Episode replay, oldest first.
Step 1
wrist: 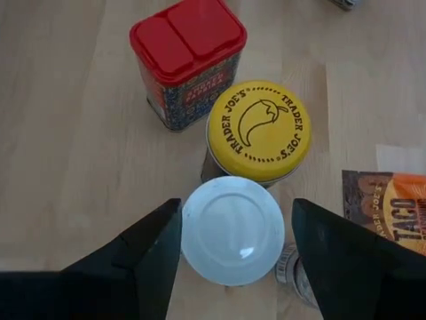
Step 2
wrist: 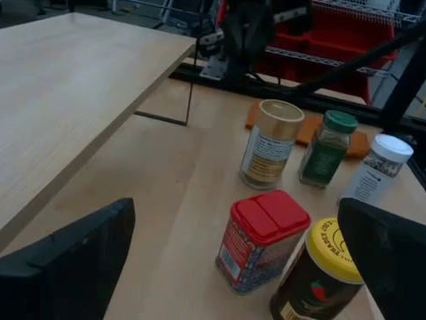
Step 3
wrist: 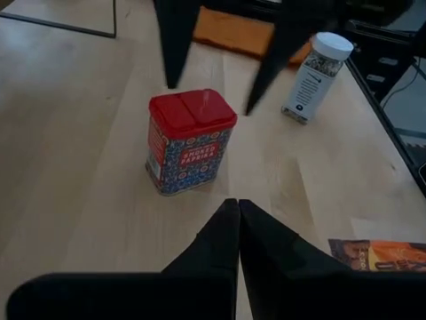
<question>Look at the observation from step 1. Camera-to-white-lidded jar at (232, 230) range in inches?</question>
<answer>The camera is 5 inches from the white-lidded jar at (232, 230).</answer>
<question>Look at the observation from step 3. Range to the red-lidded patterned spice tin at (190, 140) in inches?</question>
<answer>The camera is 9 inches from the red-lidded patterned spice tin at (190, 140).</answer>
